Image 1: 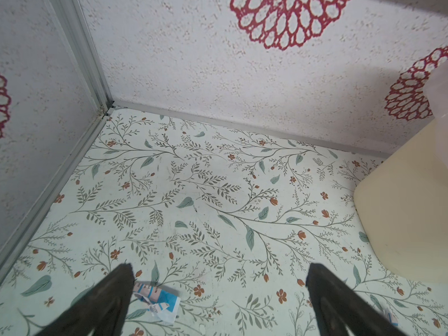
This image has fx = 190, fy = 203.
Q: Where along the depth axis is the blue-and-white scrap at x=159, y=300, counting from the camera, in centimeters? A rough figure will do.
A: Depth: 26 cm.
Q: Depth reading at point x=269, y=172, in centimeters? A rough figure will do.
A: Maybe 42 cm.
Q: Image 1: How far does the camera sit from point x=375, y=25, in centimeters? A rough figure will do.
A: The depth is 34 cm.
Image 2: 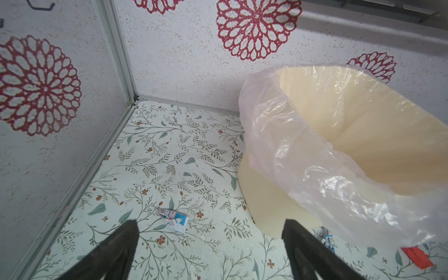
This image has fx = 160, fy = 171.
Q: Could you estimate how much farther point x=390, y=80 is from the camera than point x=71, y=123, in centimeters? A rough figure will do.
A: It's 10 cm deeper.
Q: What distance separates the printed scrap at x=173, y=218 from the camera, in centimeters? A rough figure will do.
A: Estimated at 34 cm.
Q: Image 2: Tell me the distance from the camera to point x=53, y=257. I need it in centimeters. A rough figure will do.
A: 28 cm from the camera.
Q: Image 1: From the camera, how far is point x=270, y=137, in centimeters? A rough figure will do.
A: Close to 48 cm.
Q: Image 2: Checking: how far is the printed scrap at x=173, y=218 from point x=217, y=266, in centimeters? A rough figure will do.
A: The distance is about 12 cm.
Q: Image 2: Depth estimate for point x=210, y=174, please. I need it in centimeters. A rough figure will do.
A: Approximately 42 cm.
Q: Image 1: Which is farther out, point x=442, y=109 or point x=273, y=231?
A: Point x=273, y=231 lies farther out.
